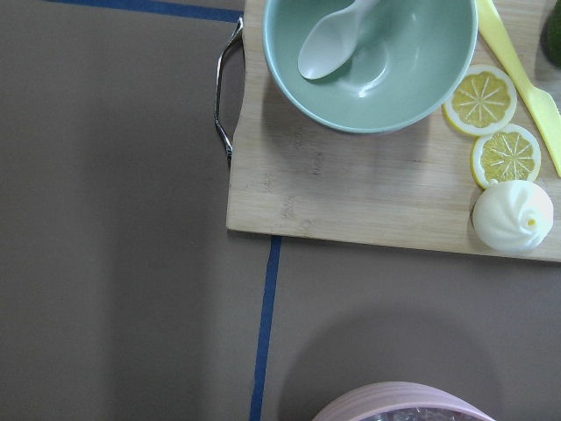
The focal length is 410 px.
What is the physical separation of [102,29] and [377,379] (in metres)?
0.380

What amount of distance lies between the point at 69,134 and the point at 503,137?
0.363 m

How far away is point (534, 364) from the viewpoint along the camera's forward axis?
1.164ft

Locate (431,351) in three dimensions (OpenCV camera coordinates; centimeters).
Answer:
(13.1, 12.4, 35.4)

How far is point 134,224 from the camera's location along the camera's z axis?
0.348m

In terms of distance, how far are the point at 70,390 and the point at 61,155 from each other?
0.206 m

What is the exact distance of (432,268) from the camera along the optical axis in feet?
1.145

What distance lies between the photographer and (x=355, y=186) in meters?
0.337

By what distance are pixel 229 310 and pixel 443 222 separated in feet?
0.647

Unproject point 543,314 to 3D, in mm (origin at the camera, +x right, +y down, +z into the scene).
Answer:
(229, 92, 352)

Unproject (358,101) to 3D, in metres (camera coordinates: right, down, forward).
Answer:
(0.058, -0.082, 0.308)

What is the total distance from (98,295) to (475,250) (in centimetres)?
32.5

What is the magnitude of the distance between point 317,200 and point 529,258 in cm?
18.7

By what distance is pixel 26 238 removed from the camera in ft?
1.144

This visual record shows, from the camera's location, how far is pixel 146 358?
1.167 feet

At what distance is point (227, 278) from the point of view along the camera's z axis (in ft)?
1.151

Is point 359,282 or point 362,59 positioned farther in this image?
point 359,282

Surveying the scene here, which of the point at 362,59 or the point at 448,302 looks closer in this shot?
the point at 362,59

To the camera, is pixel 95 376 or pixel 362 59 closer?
pixel 362 59

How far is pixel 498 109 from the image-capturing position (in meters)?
0.334

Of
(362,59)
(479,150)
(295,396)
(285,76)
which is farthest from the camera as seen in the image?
(295,396)

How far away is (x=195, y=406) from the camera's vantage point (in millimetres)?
358

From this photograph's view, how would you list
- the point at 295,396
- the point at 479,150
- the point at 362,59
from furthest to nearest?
the point at 295,396 → the point at 479,150 → the point at 362,59
